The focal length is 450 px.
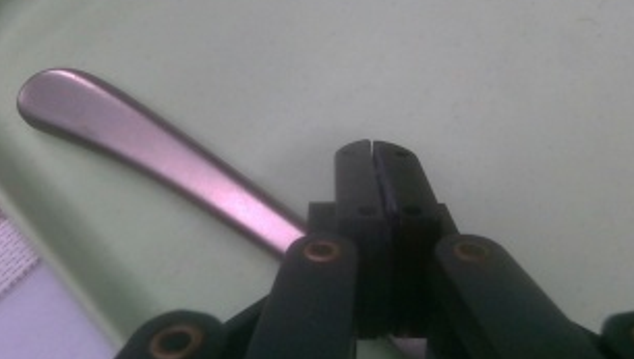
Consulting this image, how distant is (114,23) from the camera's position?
12.7 cm

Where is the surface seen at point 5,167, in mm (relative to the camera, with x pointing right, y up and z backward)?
(-76, 3, -111)

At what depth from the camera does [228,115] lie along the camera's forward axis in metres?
0.121

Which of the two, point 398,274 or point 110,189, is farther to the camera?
point 110,189

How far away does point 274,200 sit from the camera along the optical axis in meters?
0.115

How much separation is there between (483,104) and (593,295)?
0.182 feet

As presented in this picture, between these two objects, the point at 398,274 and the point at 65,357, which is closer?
the point at 398,274

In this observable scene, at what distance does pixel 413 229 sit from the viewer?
0.072m

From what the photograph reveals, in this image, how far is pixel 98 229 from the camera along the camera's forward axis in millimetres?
114

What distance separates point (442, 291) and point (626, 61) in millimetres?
105

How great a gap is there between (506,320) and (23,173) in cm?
11.5

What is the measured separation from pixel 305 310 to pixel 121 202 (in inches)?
3.00

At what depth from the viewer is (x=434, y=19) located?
12.7 cm

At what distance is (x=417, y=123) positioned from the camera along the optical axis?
4.73 inches

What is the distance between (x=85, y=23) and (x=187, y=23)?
0.029 m

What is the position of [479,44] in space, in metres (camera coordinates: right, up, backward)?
(0.047, 0.039, -0.125)

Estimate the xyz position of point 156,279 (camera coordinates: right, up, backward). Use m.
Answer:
(-0.039, -0.024, -0.112)

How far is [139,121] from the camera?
11.8 cm

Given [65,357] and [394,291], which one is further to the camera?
[65,357]

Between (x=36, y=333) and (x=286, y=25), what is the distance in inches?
3.98

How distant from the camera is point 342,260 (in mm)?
67
